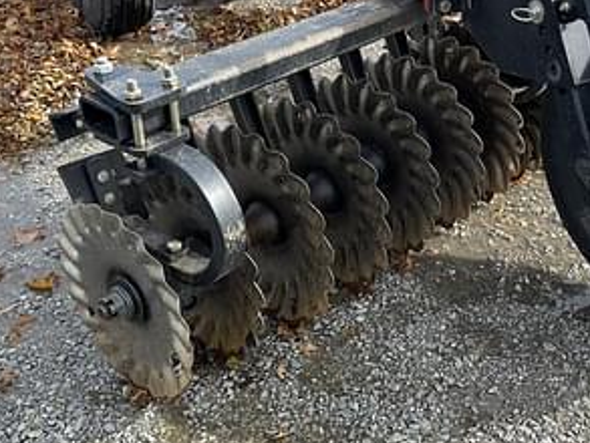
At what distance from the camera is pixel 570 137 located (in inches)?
98.6

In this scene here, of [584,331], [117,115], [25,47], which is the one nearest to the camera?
[117,115]

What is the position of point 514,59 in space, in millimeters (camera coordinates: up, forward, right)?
(401, 2469, 544)

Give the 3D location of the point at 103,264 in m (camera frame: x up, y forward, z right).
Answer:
(-0.10, 2.58, -0.46)

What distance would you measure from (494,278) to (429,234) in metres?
0.25

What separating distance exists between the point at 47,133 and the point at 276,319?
1.59 meters

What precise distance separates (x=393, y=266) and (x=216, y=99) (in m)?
0.95

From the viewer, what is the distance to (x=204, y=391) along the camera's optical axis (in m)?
2.78

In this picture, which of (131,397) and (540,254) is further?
(540,254)

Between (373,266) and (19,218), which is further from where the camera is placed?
(19,218)

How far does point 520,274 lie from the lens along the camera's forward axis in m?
3.17

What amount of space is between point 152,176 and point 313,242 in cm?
47

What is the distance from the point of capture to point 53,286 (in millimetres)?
3253

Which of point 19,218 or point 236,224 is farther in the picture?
point 19,218

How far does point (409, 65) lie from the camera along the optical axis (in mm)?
3029

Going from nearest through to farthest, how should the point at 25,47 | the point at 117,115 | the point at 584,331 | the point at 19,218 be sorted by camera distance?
the point at 117,115
the point at 584,331
the point at 19,218
the point at 25,47

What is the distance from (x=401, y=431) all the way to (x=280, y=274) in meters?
0.56

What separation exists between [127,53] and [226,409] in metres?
2.56

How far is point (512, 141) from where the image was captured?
10.6 feet

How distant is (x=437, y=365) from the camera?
282 cm

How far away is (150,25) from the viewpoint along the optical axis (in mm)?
5159

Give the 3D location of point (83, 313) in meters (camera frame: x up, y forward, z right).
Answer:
(-0.23, 2.67, -0.53)

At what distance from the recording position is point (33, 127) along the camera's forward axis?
13.7 ft
